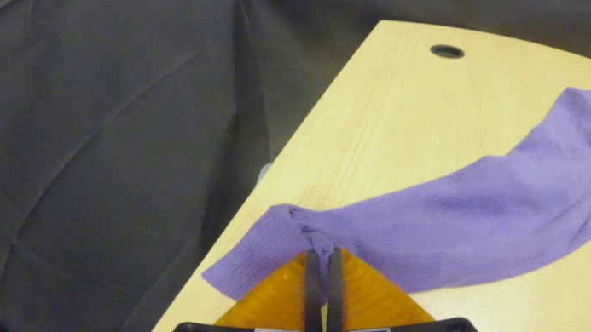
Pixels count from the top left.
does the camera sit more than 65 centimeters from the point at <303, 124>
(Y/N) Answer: N
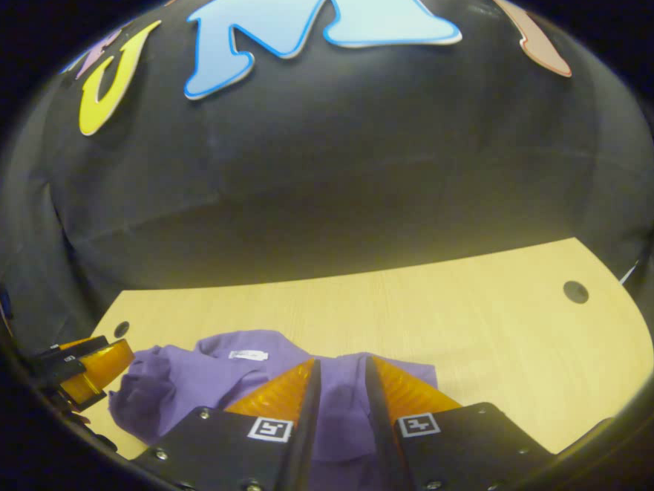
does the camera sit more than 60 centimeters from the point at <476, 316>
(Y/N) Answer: N
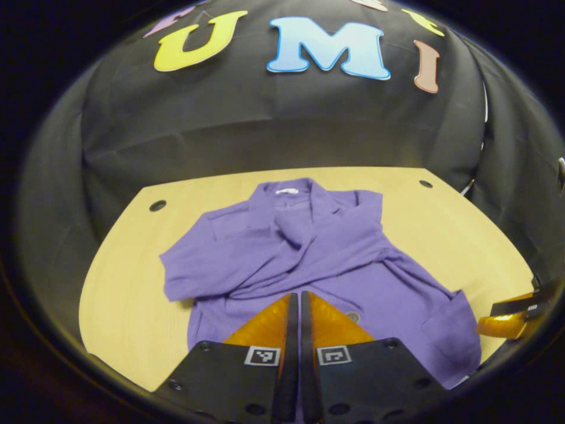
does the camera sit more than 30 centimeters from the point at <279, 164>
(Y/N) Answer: Y
